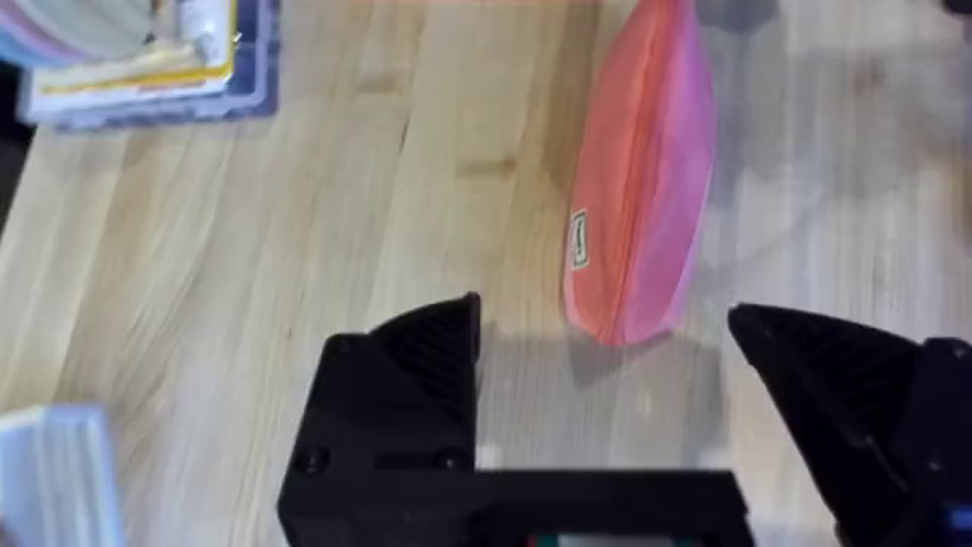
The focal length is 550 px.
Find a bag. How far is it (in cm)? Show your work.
Location: (649, 129)
Endpoints: (579, 158), (707, 183)
Size in pixels = sqrt((707 - 579)^2 + (183 - 158)^2) = 130 px
Real size: about 7.9 cm
Depth = focal length * real size / size in pixels = 550 * 7.9 / 130 = 33.4 cm
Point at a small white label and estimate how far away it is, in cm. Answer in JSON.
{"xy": [579, 219], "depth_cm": 34.6}
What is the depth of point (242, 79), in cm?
41.6
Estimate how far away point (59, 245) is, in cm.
44.3
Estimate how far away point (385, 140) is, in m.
0.430
